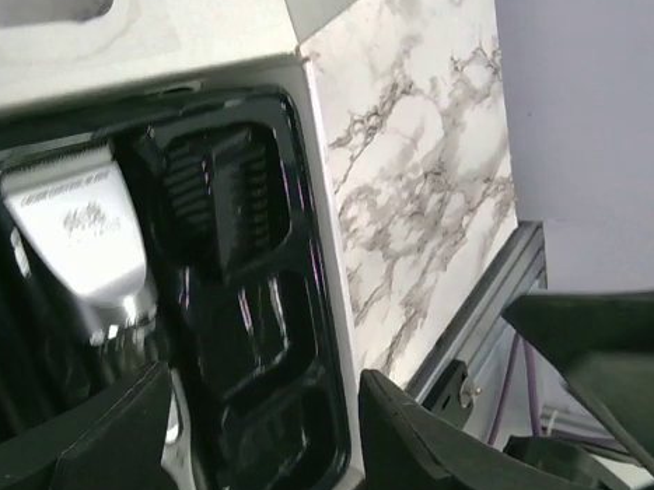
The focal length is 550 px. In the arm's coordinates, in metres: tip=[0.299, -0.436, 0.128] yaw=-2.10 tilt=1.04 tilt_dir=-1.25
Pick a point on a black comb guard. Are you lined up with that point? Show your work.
Black comb guard: at (223, 195)
Spot straight below the gripper: (141, 351)
Gap right in the picture ≈ 0.036 m
Gap up in the picture ≈ 0.053 m
Picture right, in the arm's axes = (cos(yaw), sin(yaw)) = (cos(-2.10), sin(-2.10)) = (-0.505, -0.863)
Picture up, in the arm's axes = (-sin(yaw), cos(yaw)) = (0.863, -0.505)
Move = gap right · picture right + gap up · picture up = 0.036 · (-0.505, -0.863) + 0.053 · (0.863, -0.505) = (0.028, -0.058) m
Target = tip + move = (0.299, -0.436) + (0.028, -0.058) = (0.327, -0.494) m
Distance to move = √(0.028² + (-0.058)²) = 0.064 m
Lined up (within 0.02 m)? 0.064 ≥ 0.02, so no
